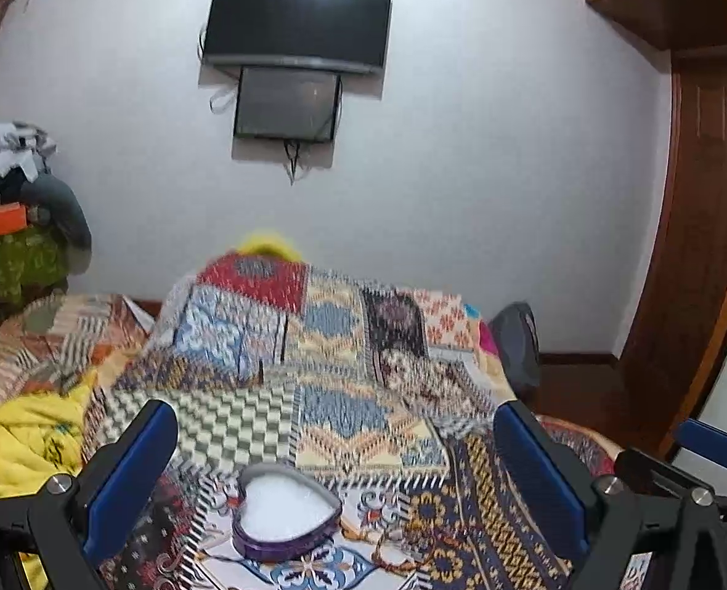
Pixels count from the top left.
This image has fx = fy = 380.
1. Which is the closer of the two, the purple heart-shaped box near column 286, row 513 or the patchwork bedspread near column 365, row 430?
The purple heart-shaped box is nearer the lens.
2. At what distance from the camera does the point at column 353, row 31 appear? In centimetres, please. Round it.
Estimated at 124 cm.
3. whether the point at column 329, row 412 is farther from the viewer than the point at column 121, row 122
no
4. Is it the case that the point at column 520, row 390 lies farther from the camera than the point at column 293, row 413?
yes
5. what is distance of the point at column 114, row 281 to the camera
In centimetres, please. Round it.
That's 152 cm.
